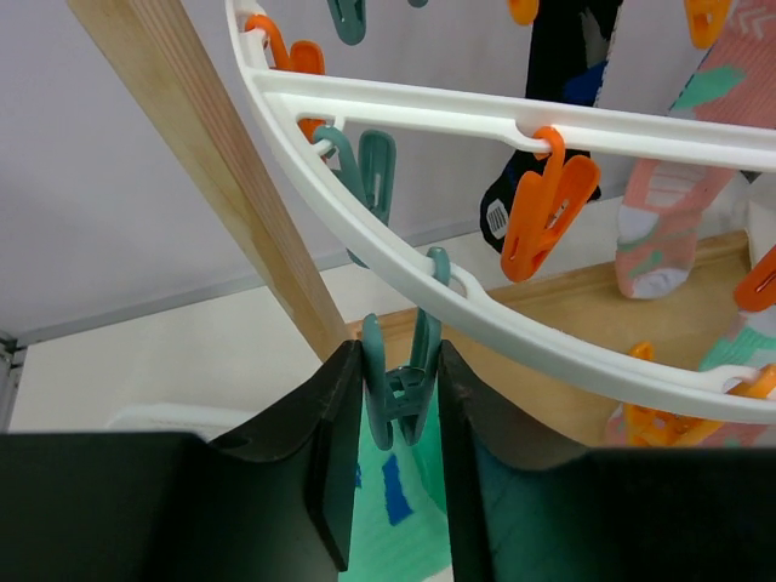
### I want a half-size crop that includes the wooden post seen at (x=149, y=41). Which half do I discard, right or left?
right

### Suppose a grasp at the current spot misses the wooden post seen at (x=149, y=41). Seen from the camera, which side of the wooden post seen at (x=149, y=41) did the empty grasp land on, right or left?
right

